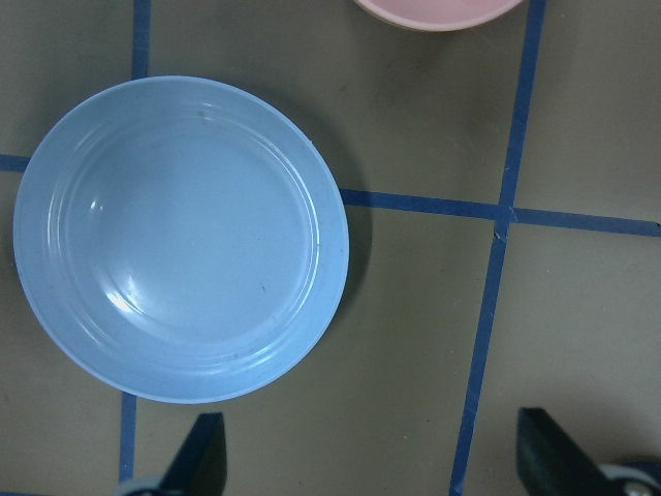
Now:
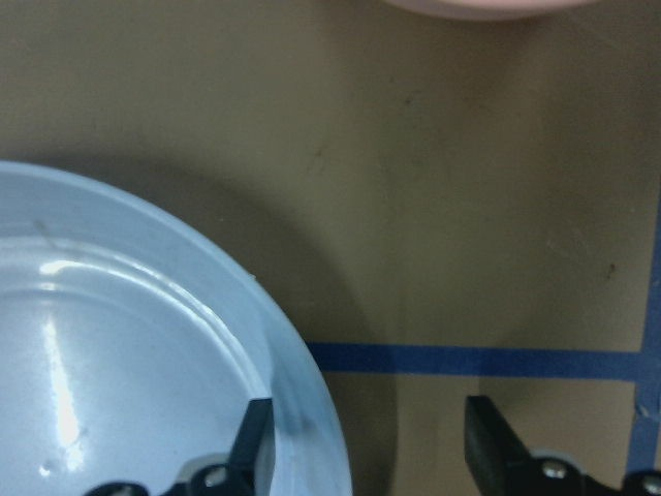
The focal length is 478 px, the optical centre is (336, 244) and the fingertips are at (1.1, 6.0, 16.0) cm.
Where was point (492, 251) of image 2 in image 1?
[425, 146]
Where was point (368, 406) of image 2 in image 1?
[358, 223]
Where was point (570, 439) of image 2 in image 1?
[460, 249]
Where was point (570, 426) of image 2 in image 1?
[460, 241]
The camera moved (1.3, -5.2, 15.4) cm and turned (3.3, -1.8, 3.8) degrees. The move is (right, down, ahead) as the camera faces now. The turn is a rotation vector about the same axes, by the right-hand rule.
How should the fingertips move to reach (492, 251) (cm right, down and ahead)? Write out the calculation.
In image 1: (425, 146)
Lens distortion: small
With the camera's turn undone = (425, 146) rotated by (-3.3, 1.8, -3.8) degrees = (434, 168)
Shift in y = 168 − 251 = -83 px
Pixels from centre = 168 − 244 = -76 px
Depth = (focal length × move down − pixels from centre × move ahead) / shift = (478 × (-5.2) − (-76) × 15.4) / (-83) = (-2485.6 − (-1170.4)) / (-83) = -1315.2 / (-83) = 15.8 cm
Right of the camera = (x − centre x) × depth / focal length = (492 − 336) × 15.8 / 478 = 5.2 cm
Down from the camera = (y − centre y) × depth / focal length = (251 − 244) × 15.8 / 478 = 0.2 cm
From the fingertips = (right, down, depth) − fingertips = (5.2, 0.2, 15.8) − (1.1, 6.0, 16.0) = (4.1, -5.8, -0.2) cm
Would closing now pinch that exact spot? no
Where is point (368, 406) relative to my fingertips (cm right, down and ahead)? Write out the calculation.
In image 1: (358, 223)
Lens distortion: small
With the camera's turn undone = (358, 223) rotated by (-3.3, 1.8, -3.8) degrees = (373, 249)
Shift in y = 249 − 406 = -157 px
Pixels from centre = 249 − 244 = 5 px
Depth = (focal length × move down − pixels from centre × move ahead) / shift = (478 × (-5.2) − 5 × 15.4) / (-157) = (-2485.6 − 77) / (-157) = -2562.6 / (-157) = 16.3 cm
Right of the camera = (x − centre x) × depth / focal length = (368 − 336) × 16.3 / 478 = 1.1 cm
Down from the camera = (y − centre y) × depth / focal length = (406 − 244) × 16.3 / 478 = 5.5 cm
From the fingertips = (right, down, depth) − fingertips = (1.1, 5.5, 16.3) − (1.1, 6.0, 16.0) = (0.0, -0.5, 0.3) cm
Would closing now pinch that exact spot? yes
